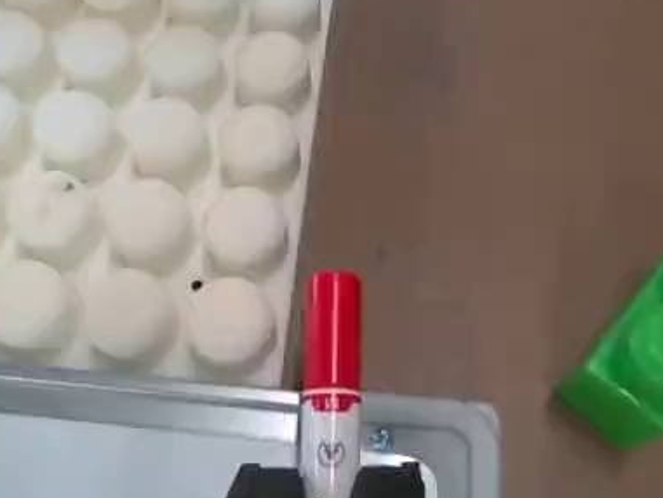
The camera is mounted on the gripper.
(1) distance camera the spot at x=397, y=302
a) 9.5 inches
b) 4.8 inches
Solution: a)
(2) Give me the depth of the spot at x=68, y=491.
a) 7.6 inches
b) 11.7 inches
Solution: a)
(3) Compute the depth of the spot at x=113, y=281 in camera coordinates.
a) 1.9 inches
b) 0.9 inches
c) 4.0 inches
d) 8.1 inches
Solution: d)
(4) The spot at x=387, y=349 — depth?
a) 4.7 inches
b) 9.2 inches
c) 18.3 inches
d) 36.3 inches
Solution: b)
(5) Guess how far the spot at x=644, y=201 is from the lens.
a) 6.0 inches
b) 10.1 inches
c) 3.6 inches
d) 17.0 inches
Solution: b)
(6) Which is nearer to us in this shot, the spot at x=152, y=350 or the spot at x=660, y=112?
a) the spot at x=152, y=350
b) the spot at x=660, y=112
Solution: a)
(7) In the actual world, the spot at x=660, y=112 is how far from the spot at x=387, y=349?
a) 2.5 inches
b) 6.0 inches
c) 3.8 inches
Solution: b)
